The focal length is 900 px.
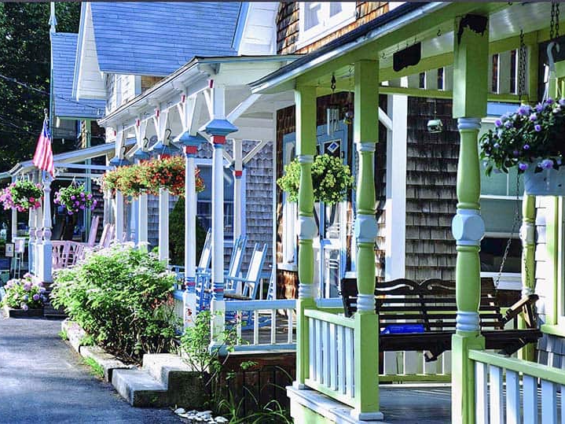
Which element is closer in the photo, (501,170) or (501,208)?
(501,170)

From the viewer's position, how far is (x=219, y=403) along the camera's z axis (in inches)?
358

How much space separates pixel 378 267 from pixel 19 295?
9440mm

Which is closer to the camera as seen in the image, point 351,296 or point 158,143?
point 351,296

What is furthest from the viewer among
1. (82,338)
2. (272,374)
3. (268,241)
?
(268,241)

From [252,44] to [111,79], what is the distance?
8761 millimetres

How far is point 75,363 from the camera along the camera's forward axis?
38.7ft

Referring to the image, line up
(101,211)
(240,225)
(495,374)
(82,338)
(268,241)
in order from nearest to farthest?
(495,374)
(82,338)
(240,225)
(268,241)
(101,211)

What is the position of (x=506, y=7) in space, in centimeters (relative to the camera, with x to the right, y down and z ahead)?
(130, -118, 524)

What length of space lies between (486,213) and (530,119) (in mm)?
5123

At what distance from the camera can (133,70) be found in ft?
58.6

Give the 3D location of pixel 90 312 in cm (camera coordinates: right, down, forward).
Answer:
(-251, 132, 1181)

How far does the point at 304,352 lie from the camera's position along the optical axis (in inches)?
297

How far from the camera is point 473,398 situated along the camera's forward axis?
510 centimetres

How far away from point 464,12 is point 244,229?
1234 centimetres

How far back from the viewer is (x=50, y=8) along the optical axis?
120ft

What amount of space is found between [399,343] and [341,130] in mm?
4604

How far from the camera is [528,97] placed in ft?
25.6

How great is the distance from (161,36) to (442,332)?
509 inches

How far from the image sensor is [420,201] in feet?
32.1

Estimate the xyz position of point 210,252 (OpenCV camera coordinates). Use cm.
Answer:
(-111, 63, 1393)

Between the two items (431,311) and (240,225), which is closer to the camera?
(431,311)

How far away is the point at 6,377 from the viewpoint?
1064 cm
